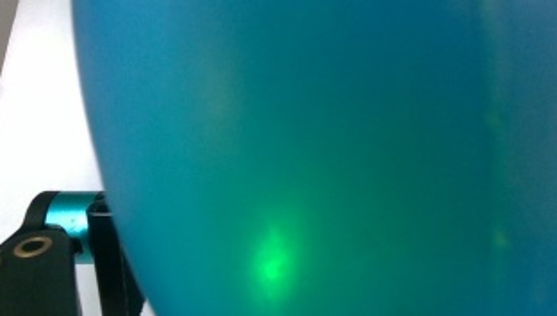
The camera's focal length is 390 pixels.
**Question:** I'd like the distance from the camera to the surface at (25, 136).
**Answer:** Somewhere near 204 millimeters.

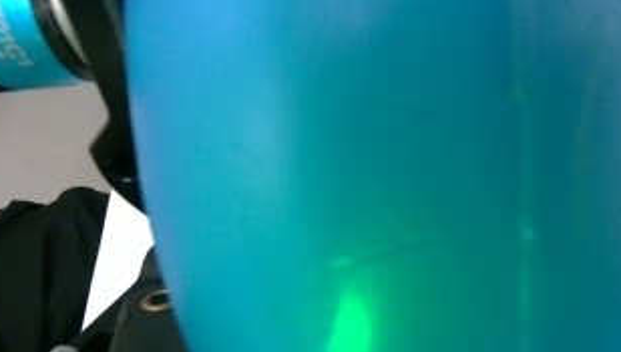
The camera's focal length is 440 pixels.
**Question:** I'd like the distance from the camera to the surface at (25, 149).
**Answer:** Somewhere near 1102 millimeters.

